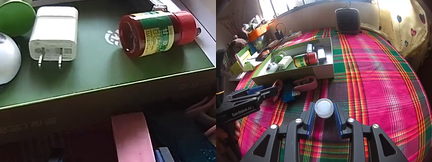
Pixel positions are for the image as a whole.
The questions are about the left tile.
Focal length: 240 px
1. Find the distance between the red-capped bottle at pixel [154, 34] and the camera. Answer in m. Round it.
Roughly 0.16 m
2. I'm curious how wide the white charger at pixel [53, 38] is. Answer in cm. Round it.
Roughly 3 cm
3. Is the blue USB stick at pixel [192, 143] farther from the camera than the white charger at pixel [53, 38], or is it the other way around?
The white charger
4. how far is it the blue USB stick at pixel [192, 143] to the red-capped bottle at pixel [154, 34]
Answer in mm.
Roughly 77 mm
